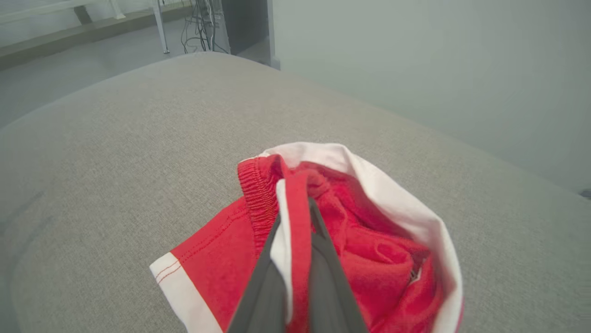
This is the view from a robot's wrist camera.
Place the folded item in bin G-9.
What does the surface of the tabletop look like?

Plain grey with fine speckles

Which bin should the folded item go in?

Bin G-9

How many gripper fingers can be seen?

Two

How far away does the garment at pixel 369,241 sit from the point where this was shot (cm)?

Roughly 12.8 cm from the viewpoint.

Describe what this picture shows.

A dark two-fingered gripper is at a crumpled red and white garment lying on a grey surface, with cables and a pale wall or panel in the background.

